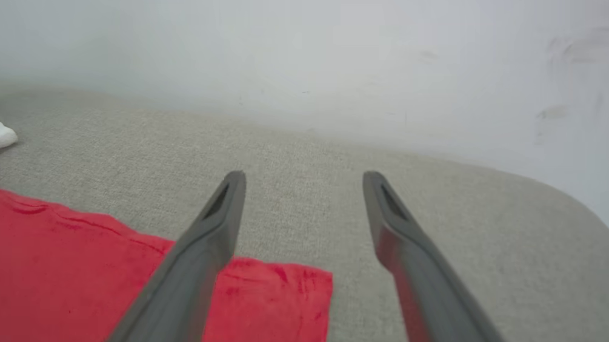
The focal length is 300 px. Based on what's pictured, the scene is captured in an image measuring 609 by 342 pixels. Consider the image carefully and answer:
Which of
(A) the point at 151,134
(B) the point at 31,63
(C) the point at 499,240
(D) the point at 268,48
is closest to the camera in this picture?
(C) the point at 499,240

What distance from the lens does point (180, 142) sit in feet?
0.955

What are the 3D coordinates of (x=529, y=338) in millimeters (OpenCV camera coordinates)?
(143, 107, 187)

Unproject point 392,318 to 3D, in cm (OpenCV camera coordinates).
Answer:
(5.4, 9.0, 18.3)

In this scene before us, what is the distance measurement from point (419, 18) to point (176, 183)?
13.96 inches

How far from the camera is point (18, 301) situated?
15.7cm

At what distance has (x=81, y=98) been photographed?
345mm

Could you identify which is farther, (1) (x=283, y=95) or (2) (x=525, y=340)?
(1) (x=283, y=95)

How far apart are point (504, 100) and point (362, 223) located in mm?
339

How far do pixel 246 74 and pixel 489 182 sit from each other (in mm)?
363

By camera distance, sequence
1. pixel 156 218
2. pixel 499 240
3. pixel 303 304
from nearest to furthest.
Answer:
pixel 303 304 < pixel 156 218 < pixel 499 240

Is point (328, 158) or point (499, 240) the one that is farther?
point (328, 158)

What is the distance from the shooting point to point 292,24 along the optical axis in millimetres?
405

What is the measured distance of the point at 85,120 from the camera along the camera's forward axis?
301mm

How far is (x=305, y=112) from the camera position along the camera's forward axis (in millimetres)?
489

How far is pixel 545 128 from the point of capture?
43.8 centimetres

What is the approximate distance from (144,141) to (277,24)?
0.245 metres

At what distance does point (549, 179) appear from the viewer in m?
0.490

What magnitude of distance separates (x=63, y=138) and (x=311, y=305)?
0.902 feet

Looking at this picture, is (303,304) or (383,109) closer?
(303,304)

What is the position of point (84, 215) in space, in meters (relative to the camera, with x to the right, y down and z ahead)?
(-0.155, 0.031, 0.204)

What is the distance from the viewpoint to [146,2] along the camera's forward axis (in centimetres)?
41.6

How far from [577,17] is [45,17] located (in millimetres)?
767
